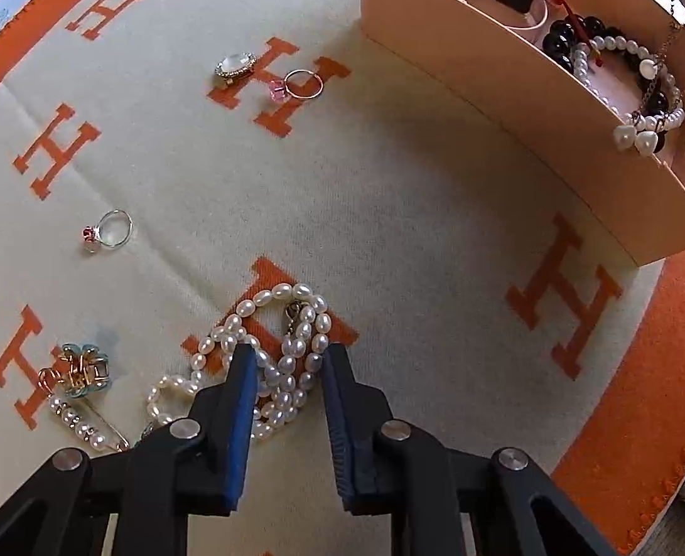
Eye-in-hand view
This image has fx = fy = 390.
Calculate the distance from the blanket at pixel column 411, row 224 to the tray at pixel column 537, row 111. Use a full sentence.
The 3D distance between the blanket at pixel column 411, row 224 and the tray at pixel column 537, row 111 comes to 6.8 cm.
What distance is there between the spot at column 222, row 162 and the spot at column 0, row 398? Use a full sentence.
The direct distance between the spot at column 222, row 162 and the spot at column 0, row 398 works out to 15.9 cm.
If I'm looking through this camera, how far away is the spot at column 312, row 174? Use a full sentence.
The spot at column 312, row 174 is at a depth of 14.4 cm.
